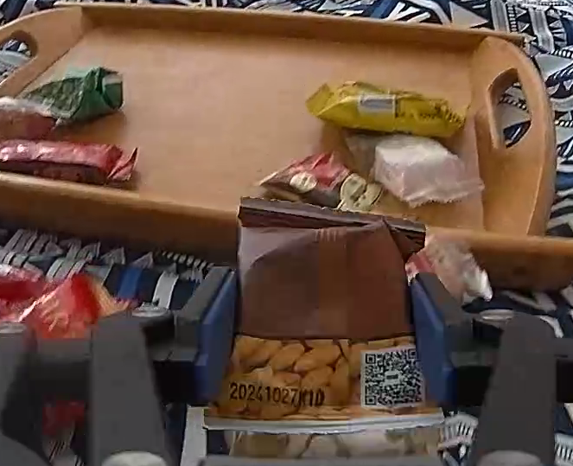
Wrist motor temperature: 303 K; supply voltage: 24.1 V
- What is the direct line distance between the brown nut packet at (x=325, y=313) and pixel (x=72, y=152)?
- 21.0cm.
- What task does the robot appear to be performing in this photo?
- The gripper appears to be handling a packaged snack near a tray of other small packets.
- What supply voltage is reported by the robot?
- 24.1 V
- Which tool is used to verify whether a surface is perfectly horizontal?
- A spirit level
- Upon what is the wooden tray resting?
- The wooden tray is resting on a patterned cloth.
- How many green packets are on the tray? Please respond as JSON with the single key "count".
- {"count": 1}
